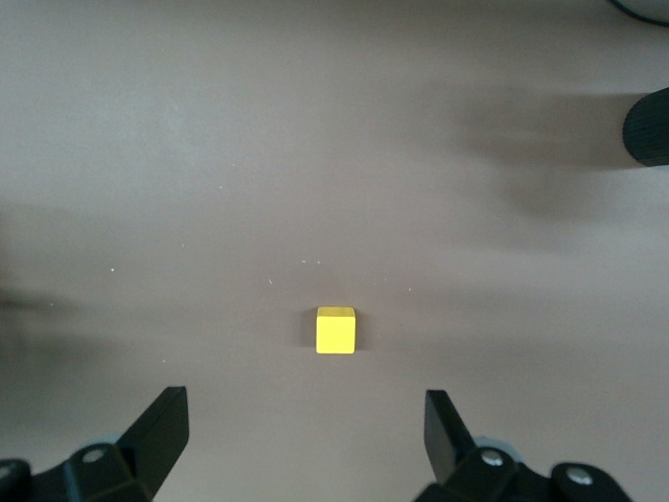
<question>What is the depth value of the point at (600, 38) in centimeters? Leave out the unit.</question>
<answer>51.5</answer>
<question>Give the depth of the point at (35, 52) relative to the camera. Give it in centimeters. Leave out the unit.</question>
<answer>51.9</answer>
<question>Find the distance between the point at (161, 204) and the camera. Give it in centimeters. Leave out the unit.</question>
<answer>54.7</answer>
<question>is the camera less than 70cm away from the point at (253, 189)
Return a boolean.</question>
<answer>true</answer>
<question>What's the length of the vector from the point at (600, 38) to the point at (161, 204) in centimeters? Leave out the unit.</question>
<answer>61.5</answer>
